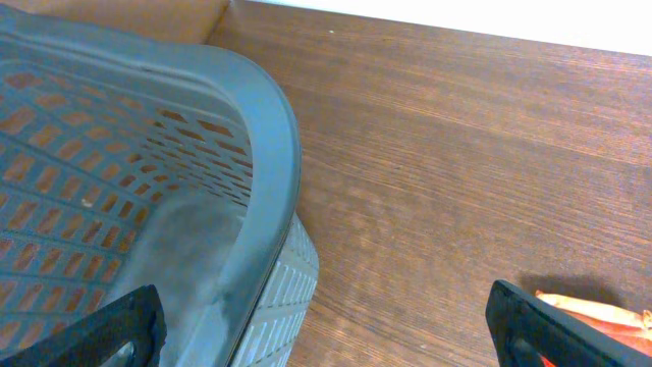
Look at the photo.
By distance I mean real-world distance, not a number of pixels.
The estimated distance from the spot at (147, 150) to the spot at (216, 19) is 0.35 m.
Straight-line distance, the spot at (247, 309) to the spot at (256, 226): 0.03 m.
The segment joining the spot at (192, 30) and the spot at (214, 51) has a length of 0.44 m.
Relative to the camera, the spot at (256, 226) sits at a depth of 0.12 m.
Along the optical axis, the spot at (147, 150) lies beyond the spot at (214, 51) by 0.17 m.
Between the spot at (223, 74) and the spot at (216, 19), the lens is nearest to the spot at (223, 74).
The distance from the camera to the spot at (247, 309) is 0.12 m.
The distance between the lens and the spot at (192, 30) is 0.53 m.
